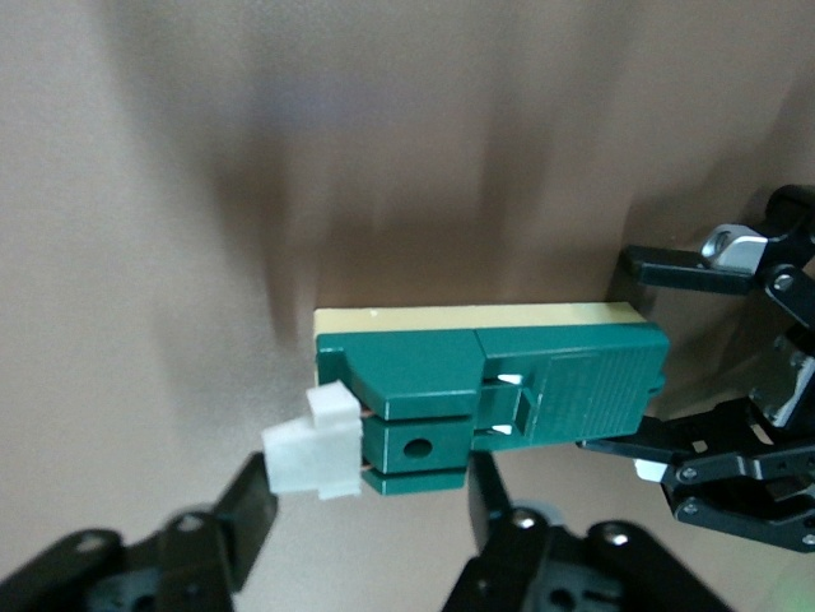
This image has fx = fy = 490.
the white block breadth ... 1 inch
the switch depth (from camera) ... 6 inches
